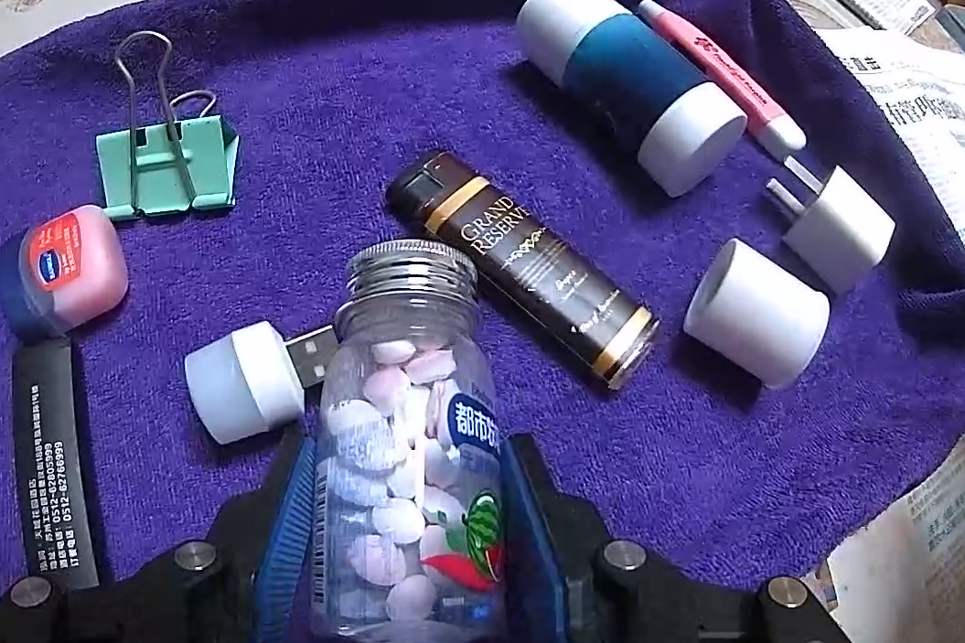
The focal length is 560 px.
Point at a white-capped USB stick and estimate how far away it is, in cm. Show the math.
Location: (255, 369)
Opposite edges: (248, 327), (284, 424)
Size in the image = sqrt((284 - 248)^2 + (424 - 327)^2) = 103 px
Actual size ≈ 2.2 cm
Distance from the camera = focal length * actual size / size in the image = 560 * 2.2 / 103 = 12.0 cm
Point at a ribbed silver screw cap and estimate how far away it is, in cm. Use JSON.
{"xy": [412, 270], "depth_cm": 11.7}
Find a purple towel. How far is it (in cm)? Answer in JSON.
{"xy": [325, 74], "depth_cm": 18.1}
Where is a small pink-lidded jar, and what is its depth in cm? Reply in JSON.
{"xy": [63, 269], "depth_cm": 12.9}
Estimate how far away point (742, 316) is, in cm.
11.8
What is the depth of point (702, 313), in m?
0.125
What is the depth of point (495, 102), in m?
0.175
